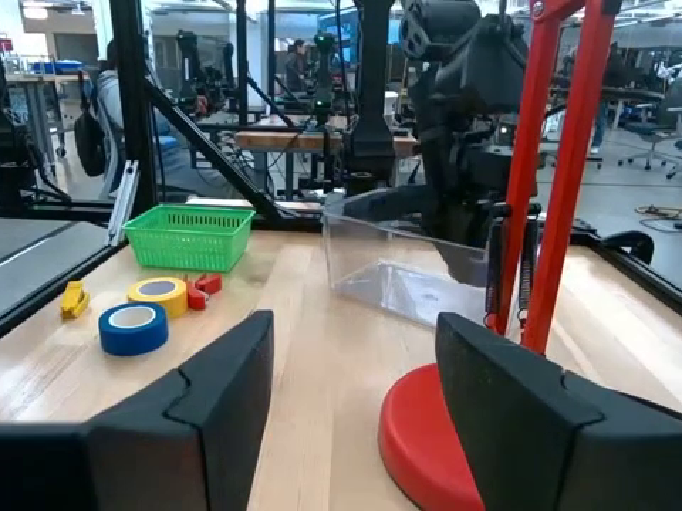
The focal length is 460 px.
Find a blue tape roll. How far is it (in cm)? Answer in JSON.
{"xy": [134, 321], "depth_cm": 43.7}
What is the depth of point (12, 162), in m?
0.77
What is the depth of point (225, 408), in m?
0.07
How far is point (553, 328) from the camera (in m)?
0.47
